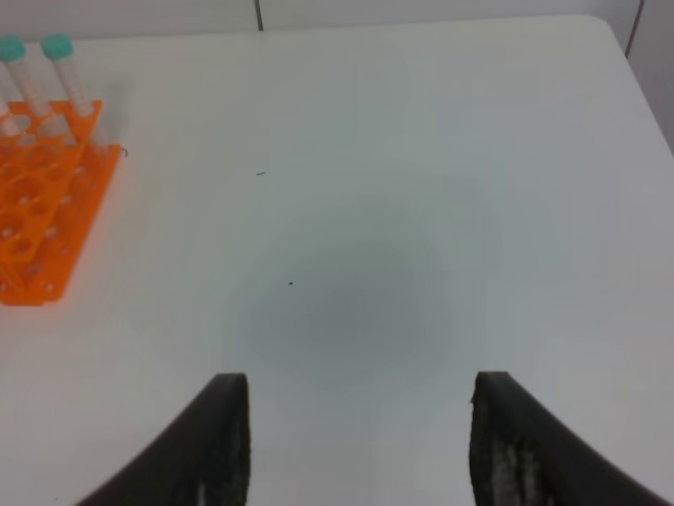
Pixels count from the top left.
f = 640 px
For the fingers to line up with the rack at column 42, row 220, the hand should shift 0.20 m to the left.
Counting only the direction the gripper points, the rack at column 42, row 220 is ahead of the jaw tips by 0.32 m.
